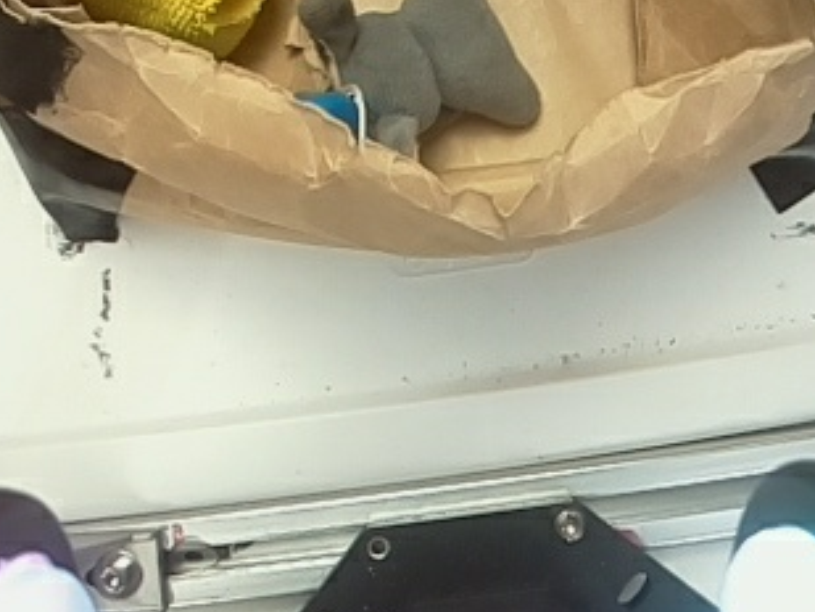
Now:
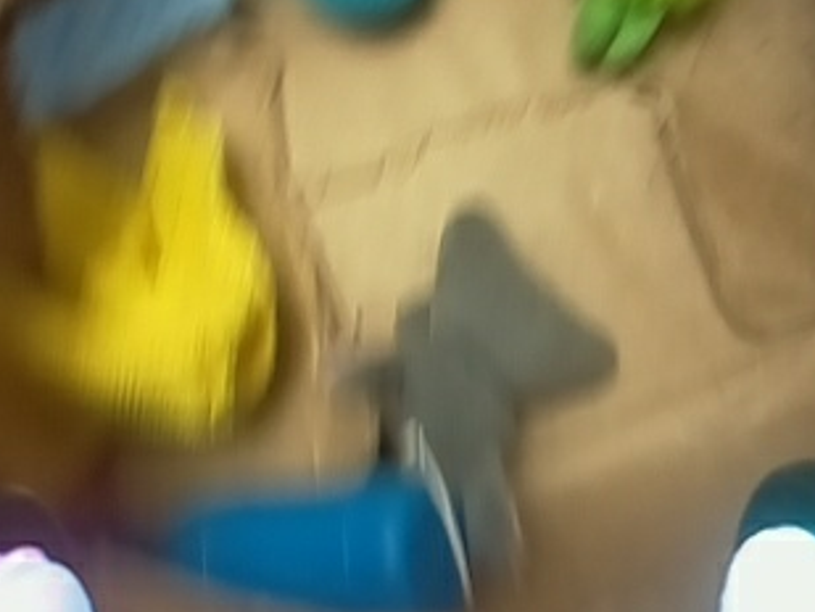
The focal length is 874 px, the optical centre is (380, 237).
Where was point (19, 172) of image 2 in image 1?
out of view
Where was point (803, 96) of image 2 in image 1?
out of view
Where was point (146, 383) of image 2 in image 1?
out of view
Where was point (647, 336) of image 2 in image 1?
[569, 107]
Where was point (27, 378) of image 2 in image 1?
out of view
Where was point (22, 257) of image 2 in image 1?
out of view
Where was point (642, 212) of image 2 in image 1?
[594, 7]
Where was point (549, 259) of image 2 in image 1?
[506, 23]
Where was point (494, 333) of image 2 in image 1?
[440, 39]
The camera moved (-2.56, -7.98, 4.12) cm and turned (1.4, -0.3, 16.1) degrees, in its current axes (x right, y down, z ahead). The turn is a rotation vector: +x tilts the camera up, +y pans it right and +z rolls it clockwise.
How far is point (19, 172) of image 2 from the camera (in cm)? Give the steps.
Match in image 1: out of view, so can't triangulate
Depth ≈ 24.8 cm
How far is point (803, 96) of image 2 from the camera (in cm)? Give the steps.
Match in image 1: out of view, so can't triangulate
Depth ≈ 25.4 cm
